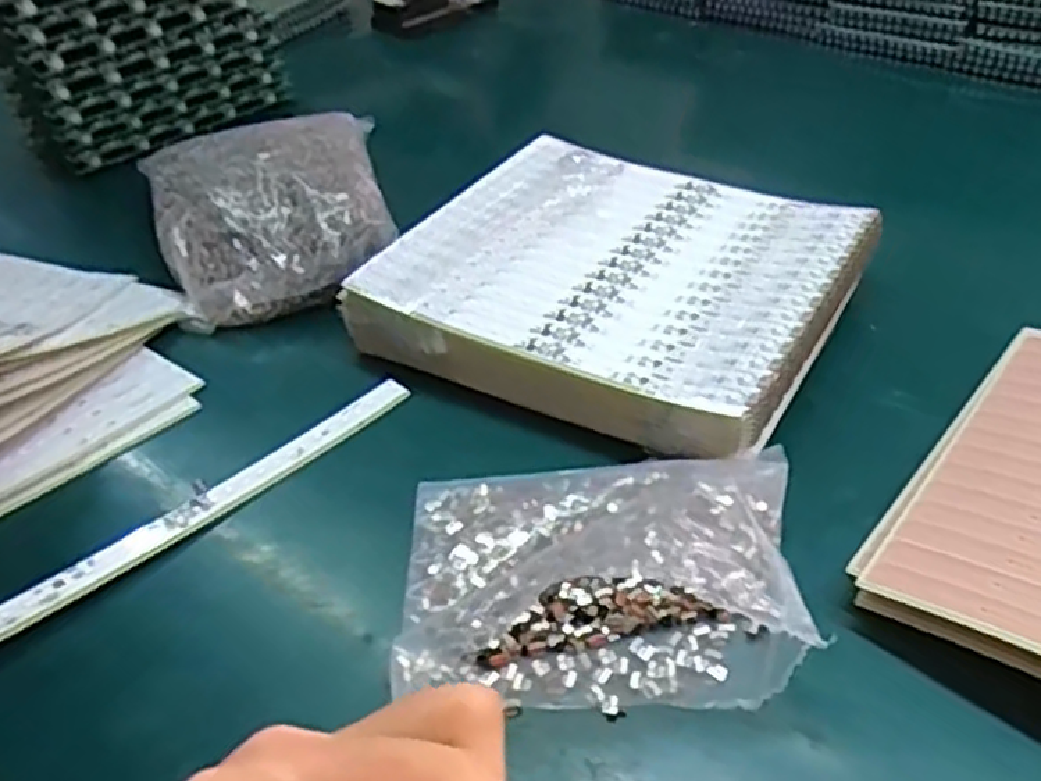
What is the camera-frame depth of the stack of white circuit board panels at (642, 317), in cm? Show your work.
Edges: (355, 269), (807, 368)
True span across the view ≈ 31.5 cm
Span in pixels = sqrt((807 - 355)^2 + (368 - 269)^2) = 463 px
Focal length ≈ 920 px
Distance from the camera = focal length * true span / span in pixels = 920 * 31.5 / 463 = 62.6 cm
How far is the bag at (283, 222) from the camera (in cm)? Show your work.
Edges: (158, 250), (383, 194)
True span across the view ≈ 18.1 cm
Span in pixels = sqrt((383 - 158)^2 + (250 - 194)^2) = 232 px
Distance from the camera = focal length * true span / span in pixels = 920 * 18.1 / 232 = 71.8 cm
